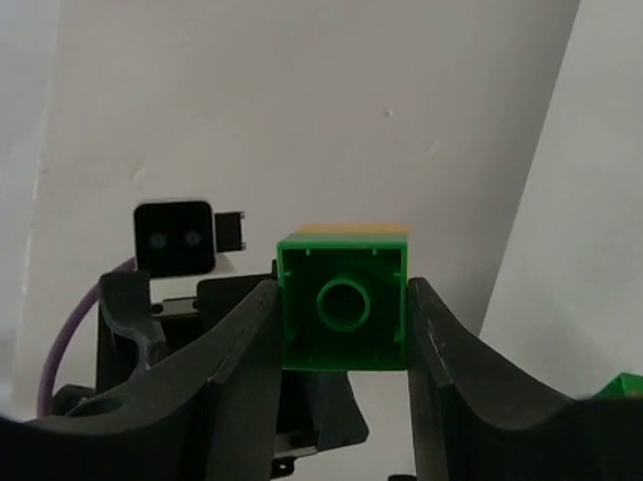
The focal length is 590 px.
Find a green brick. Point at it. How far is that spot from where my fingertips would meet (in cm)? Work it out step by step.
Where the fingertips would meet: pixel (347, 289), depth ~ 14.9 cm
Green brick: pixel (343, 282), depth ~ 13.7 cm
Ahead = object depth - fingertip depth = 13.7 - 14.9 = -1.2 cm
Right of the fingertips ~ -0.1 cm
Down from the fingertips ~ -0.3 cm
Total distance = sqrt(ahead**2 + right**2 + down**2) = sqrt((-1.2)**2 + (-0.1)**2 + (-0.3)**2) = 1.2 cm
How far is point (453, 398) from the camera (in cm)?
7.6
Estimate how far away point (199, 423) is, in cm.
7.3
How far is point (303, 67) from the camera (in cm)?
67.4
